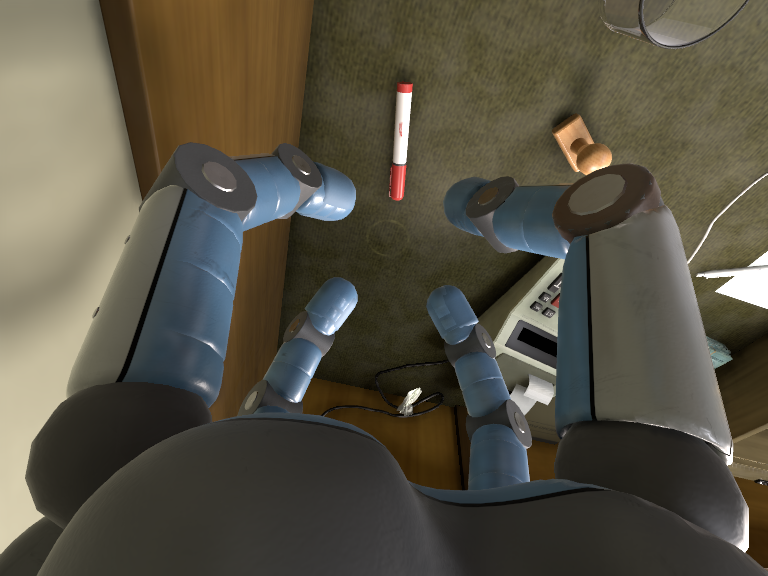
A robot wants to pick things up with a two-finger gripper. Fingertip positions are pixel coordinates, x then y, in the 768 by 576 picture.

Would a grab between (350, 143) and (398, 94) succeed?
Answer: No

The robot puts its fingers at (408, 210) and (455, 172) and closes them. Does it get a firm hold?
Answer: No

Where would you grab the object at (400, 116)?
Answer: [[385, 143], [415, 145]]

